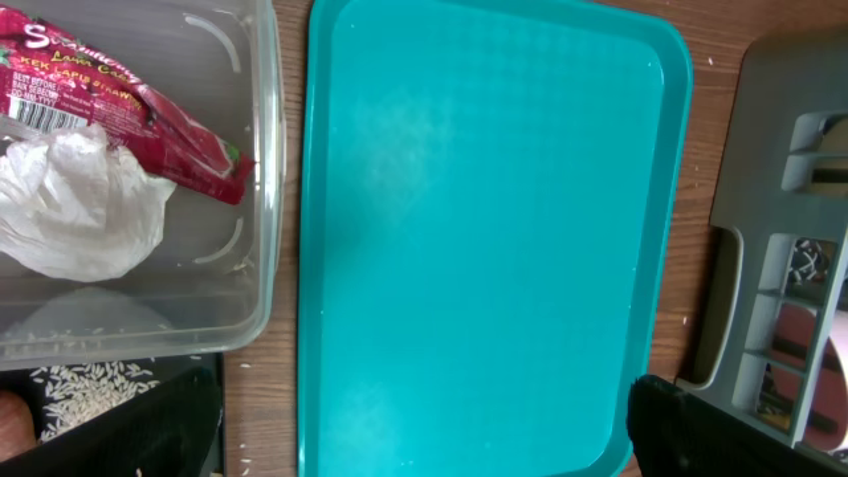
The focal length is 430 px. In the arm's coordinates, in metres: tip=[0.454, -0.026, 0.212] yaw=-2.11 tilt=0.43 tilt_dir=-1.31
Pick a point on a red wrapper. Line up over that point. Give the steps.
Red wrapper: at (69, 88)
Going straight down, the gripper lands at: (328, 242)
Offset right in the image: about -0.135 m
Offset up in the image: about 0.092 m
Image right, in the arm's axes = (cos(yaw), sin(yaw)) = (cos(-2.11), sin(-2.11)) = (-0.513, -0.858)
Image up, in the arm's axes = (-sin(yaw), cos(yaw)) = (0.858, -0.513)
Move = offset right * image right + offset up * image up = -0.135 * (-0.513, -0.858) + 0.092 * (0.858, -0.513) = (0.148, 0.069) m
Target = tip + move = (0.454, -0.026) + (0.148, 0.069) = (0.602, 0.043) m
Distance to move = sqrt(0.148^2 + 0.069^2) = 0.163 m
Lined up already (within 0.02 m)? 0.163 >= 0.02, so no
